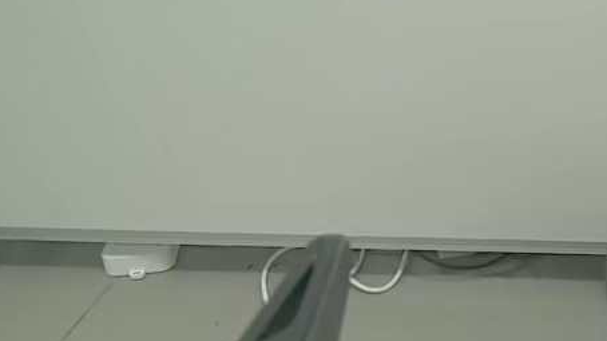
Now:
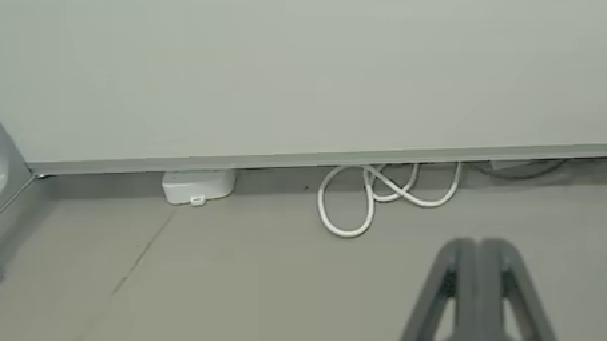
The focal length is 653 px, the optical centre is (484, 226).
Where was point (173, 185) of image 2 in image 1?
[112, 256]
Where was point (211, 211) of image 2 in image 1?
[150, 286]
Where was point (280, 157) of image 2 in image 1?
[226, 235]
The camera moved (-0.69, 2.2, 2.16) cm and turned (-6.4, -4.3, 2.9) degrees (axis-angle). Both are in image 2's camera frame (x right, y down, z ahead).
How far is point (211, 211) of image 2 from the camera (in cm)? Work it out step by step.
Match in image 1: (150, 286)
Lens distortion: small
With the camera's turn undone = (150, 286) rotated by (6.4, 4.3, -2.9) degrees = (213, 227)
Parallax in y = 227 − 211 = 16 px
Pixels from centre = 227 − 226 = 1 px
Depth = (focal length × move down − pixels from centre × move ahead) / parallax = (653 × 2.2 − 1 × 2.16) / 16 = (1436.6 − 2.16) / 16 = 1434.44 / 16 = 89.7 cm
